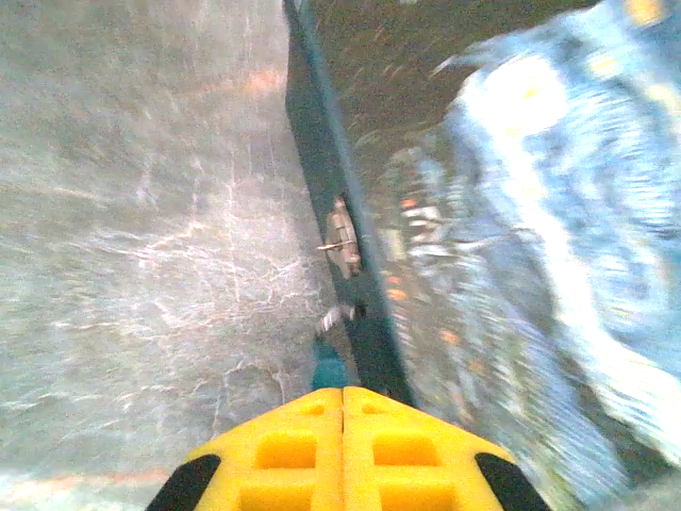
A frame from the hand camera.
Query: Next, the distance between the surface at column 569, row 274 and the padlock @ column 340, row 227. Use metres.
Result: The Euclidean distance from the surface at column 569, row 274 to the padlock @ column 340, row 227 measures 0.065m.
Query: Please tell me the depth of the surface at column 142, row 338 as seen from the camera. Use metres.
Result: From the viewpoint of this photo, the surface at column 142, row 338 is 0.162m away.
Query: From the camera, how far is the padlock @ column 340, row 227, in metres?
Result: In this image, the depth of the padlock @ column 340, row 227 is roughly 0.120m.
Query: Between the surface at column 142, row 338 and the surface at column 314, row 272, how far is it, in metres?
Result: The distance of the surface at column 314, row 272 from the surface at column 142, row 338 is about 0.073m.
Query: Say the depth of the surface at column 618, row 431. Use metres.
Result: The camera sees the surface at column 618, row 431 at a depth of 0.110m.
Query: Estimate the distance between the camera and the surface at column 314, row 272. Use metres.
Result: The surface at column 314, row 272 appears at a camera distance of 0.178m.
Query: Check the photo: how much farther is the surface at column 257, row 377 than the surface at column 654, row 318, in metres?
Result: The surface at column 257, row 377 is farther from the camera than the surface at column 654, row 318 by 0.049m.
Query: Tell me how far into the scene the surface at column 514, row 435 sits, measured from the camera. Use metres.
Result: The image puts the surface at column 514, row 435 at a depth of 0.105m.
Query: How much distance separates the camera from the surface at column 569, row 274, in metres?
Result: Measured from the camera, the surface at column 569, row 274 is 0.115m away.
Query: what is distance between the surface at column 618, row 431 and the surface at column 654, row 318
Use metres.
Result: The estimated distance from the surface at column 654, row 318 to the surface at column 618, row 431 is 0.033m.
